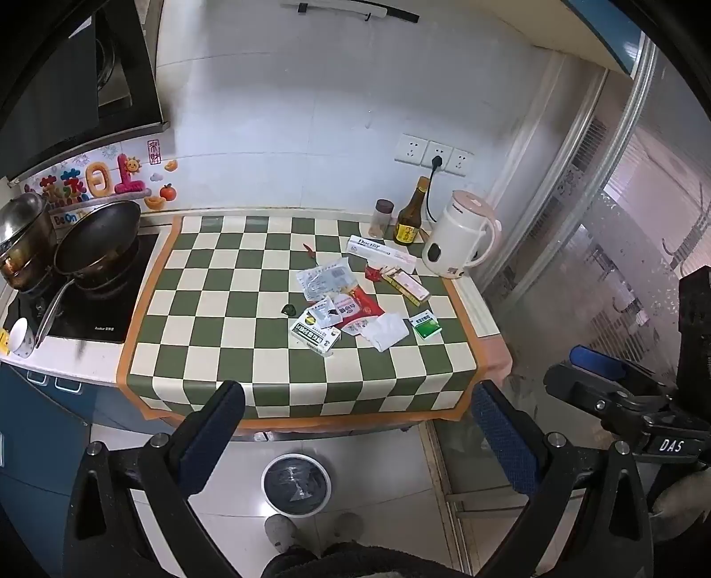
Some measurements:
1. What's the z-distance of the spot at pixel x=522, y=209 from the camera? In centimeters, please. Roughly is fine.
71cm from the camera.
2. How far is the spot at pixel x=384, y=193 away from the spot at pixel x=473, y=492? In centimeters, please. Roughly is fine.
About 122cm, straight-line.
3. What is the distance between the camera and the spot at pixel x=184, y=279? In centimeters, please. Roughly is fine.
59cm, roughly.
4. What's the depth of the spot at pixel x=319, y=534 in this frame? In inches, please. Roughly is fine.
33in.
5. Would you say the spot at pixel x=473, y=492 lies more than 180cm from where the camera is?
No.
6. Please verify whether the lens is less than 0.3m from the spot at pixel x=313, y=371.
No.
